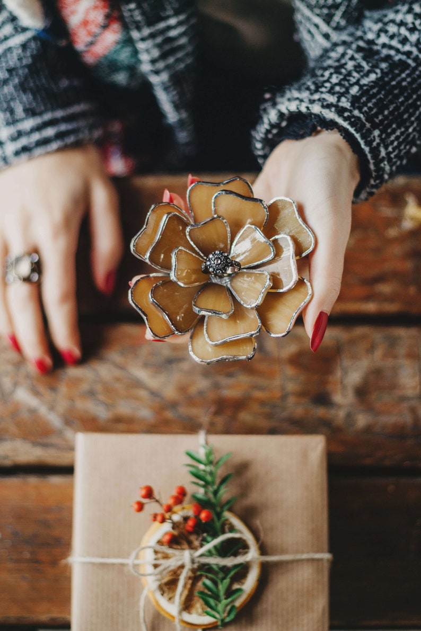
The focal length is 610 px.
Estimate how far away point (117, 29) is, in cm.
45.8
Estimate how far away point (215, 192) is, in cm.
35.0
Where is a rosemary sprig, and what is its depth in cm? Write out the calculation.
Pixel: (213, 531)
Endpoints: (207, 445), (223, 625)
Apparent size = √((223 − 207)² + (625 − 445)²) = 181 px
True size ≈ 11.6 cm
Depth = focal length × true size / apparent size = 610 × 11.6 / 181 = 39.1 cm
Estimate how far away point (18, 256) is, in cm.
46.5
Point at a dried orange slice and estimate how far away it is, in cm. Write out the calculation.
Pixel: (193, 579)
Endpoints: (142, 581), (260, 565)
Apparent size = √((260 − 142)² + (581 − 565)²) = 119 px
True size ≈ 7.4 cm
Depth = focal length × true size / apparent size = 610 × 7.4 / 119 = 37.9 cm
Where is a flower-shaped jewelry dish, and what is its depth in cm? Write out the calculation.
Pixel: (222, 269)
Endpoints: (149, 327), (297, 209)
Apparent size = √((297 − 149)² + (327 − 209)²) = 189 px
True size ≈ 10.5 cm
Depth = focal length × true size / apparent size = 610 × 10.5 / 189 = 33.9 cm
